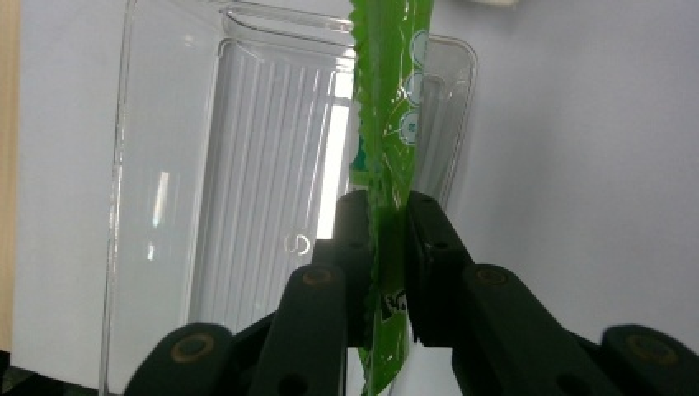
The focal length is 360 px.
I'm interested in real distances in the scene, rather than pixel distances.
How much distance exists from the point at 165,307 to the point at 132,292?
2.9cm

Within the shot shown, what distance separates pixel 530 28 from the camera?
0.210 m

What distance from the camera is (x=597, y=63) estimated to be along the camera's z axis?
0.209 meters

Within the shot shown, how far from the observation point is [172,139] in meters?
0.246

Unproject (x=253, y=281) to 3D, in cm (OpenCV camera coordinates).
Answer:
(-6.9, 5.9, 25.4)

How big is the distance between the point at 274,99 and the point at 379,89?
0.155 metres

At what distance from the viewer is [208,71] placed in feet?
0.773

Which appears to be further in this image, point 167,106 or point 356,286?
point 167,106

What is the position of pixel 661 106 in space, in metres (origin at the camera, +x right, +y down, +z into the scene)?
(0.183, -0.054, 0.209)

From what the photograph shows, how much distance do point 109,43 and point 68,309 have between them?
20.8 cm

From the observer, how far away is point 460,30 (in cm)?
21.5

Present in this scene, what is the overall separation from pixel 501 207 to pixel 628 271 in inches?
3.56

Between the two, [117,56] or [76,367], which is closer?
[117,56]

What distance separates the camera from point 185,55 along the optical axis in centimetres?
23.6

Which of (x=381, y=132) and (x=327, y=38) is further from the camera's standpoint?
(x=327, y=38)

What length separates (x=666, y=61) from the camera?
0.205 metres

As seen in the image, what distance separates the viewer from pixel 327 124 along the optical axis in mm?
232

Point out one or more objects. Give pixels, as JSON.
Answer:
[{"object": "ribbed clear container", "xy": [248, 165]}]
